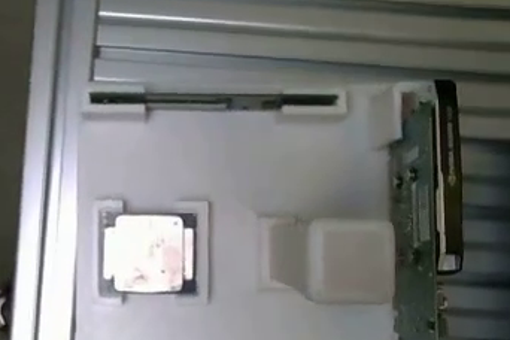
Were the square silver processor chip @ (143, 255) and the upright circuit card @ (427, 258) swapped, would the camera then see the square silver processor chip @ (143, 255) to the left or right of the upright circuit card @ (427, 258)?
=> right
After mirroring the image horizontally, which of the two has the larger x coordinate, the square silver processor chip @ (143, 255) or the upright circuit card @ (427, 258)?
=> the square silver processor chip
